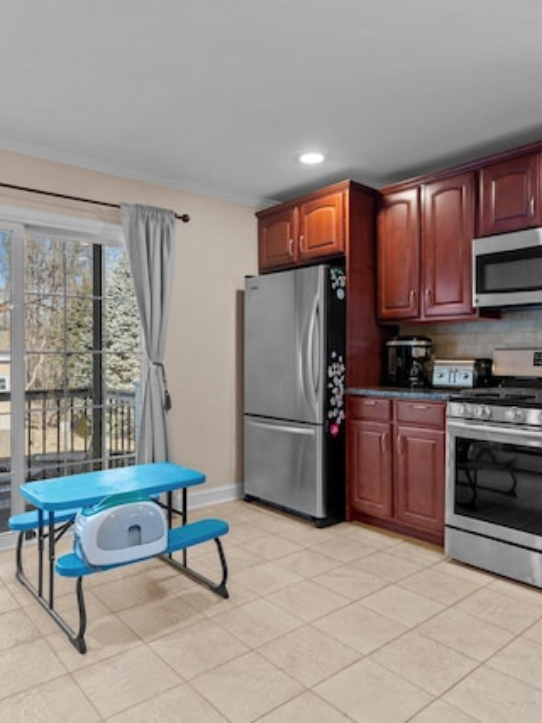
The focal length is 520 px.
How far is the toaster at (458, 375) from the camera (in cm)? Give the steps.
Edges: (432, 375), (491, 373)
Real size ≈ 40.1 cm
Apparent size = √((491 - 432)² + (375 - 373)²) = 59 px
Depth = focal length × real size / apparent size = 520 × 40.1 / 59 = 353.4 cm
